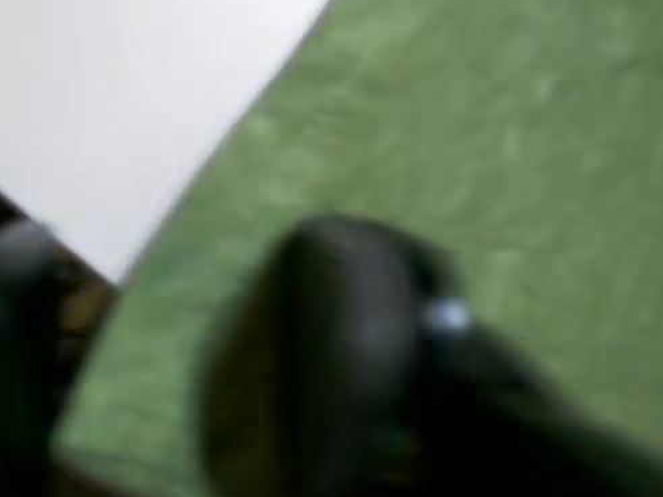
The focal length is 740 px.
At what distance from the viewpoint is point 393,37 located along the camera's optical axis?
4.73 inches

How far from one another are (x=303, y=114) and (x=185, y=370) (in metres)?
0.042

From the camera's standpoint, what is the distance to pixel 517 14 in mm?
128

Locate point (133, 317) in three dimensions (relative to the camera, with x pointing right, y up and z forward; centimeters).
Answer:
(-2.9, -1.0, 10.3)

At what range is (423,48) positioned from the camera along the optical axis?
4.79 inches

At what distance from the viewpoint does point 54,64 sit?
108 mm

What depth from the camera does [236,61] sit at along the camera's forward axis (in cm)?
11.4

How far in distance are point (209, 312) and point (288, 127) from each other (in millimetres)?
30

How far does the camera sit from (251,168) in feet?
0.364

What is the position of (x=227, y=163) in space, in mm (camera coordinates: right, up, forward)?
(-16, 13, 110)

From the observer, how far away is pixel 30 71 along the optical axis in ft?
0.352

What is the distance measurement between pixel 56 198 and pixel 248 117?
0.031 metres

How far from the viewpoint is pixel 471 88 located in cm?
12.4

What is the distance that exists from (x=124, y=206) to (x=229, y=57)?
2.8 centimetres

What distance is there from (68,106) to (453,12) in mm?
61

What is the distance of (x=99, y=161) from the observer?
0.108 meters

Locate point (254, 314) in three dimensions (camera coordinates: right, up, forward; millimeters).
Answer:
(-12, -10, 109)
